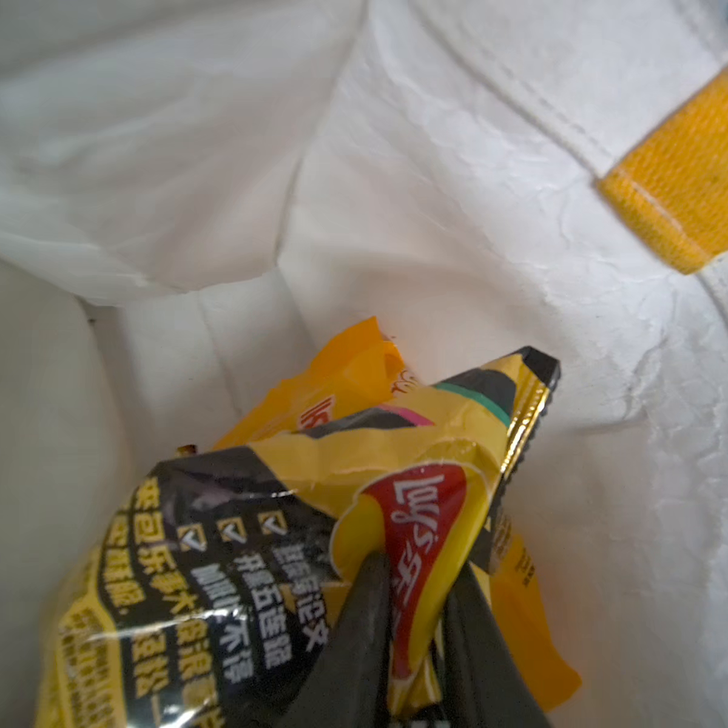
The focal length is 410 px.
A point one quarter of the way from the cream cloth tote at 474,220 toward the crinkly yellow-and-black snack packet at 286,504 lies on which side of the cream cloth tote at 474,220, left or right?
left
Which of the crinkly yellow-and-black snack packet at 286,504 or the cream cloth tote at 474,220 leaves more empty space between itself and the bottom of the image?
the cream cloth tote
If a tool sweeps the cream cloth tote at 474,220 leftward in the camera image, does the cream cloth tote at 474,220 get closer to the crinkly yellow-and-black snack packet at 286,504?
yes
